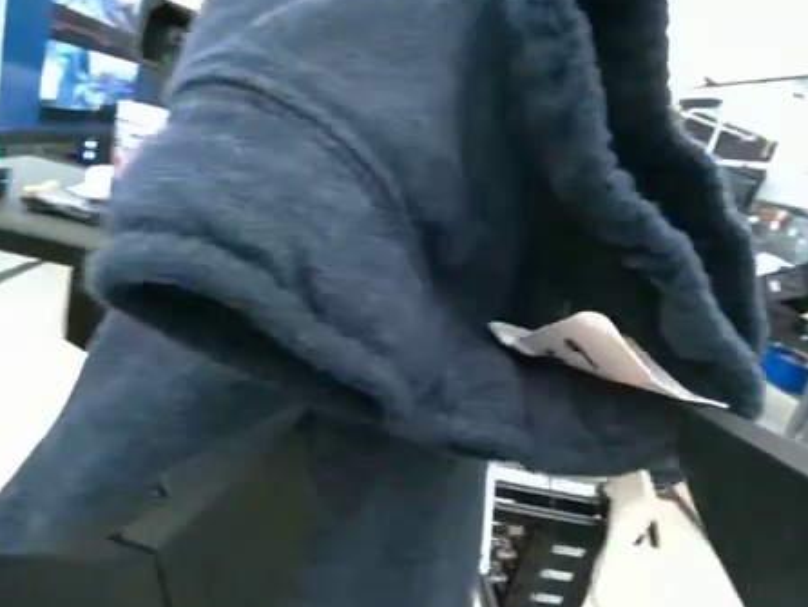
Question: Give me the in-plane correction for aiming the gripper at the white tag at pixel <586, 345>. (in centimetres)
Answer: That's 1.7 centimeters to the right and 1.5 centimeters up.

